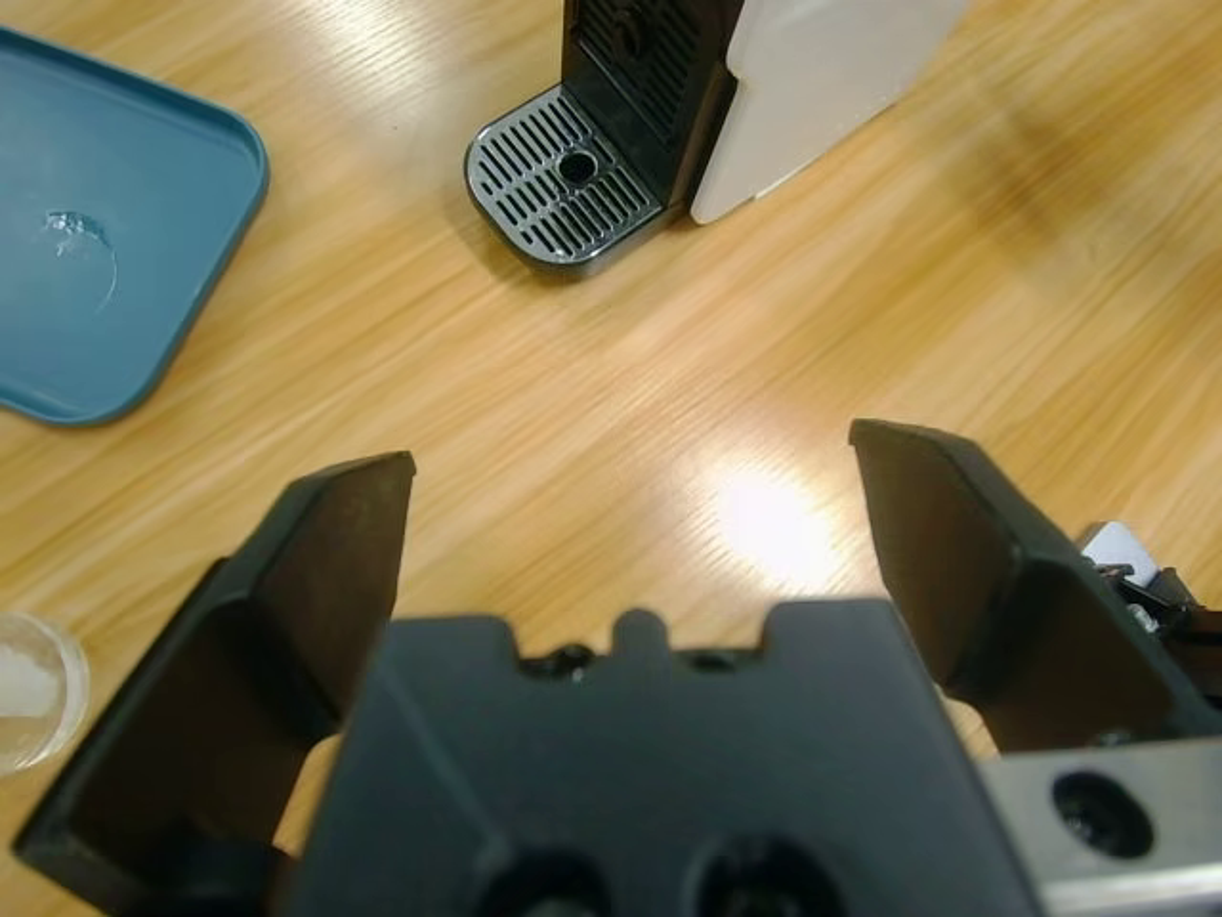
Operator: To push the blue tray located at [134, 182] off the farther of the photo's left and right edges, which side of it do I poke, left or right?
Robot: Left.
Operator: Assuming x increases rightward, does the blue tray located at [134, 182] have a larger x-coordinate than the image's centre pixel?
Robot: No.
